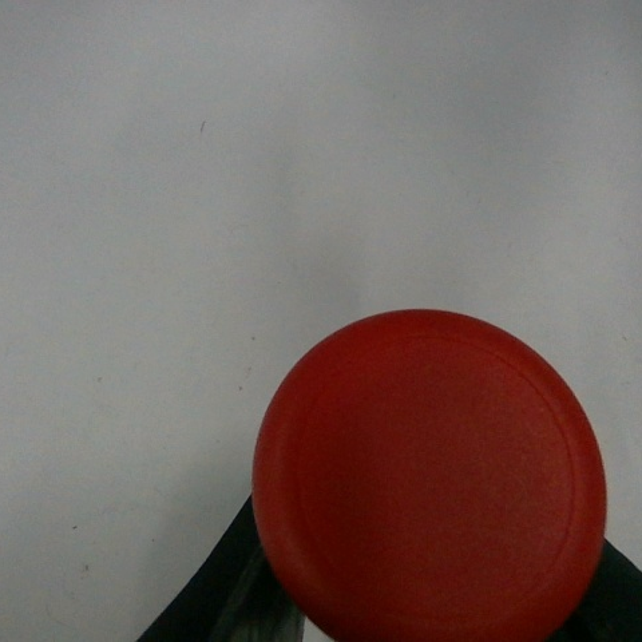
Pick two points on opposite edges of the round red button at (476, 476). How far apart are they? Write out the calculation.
True size ≈ 4.0 cm
Opposite edges: (253, 476), (603, 476)
Apparent size = 603 - 253 = 350 px
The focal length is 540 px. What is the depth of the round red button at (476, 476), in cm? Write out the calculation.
Distance from the camera = focal length × true size / apparent size = 540 × 4.0 / 350 = 6.2 cm
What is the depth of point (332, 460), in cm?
6.3
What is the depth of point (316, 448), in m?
0.06
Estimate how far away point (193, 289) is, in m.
0.15
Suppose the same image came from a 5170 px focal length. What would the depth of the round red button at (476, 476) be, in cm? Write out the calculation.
Distance from the camera = focal length × true size / apparent size = 5170 × 4.0 / 350 = 59.1 cm
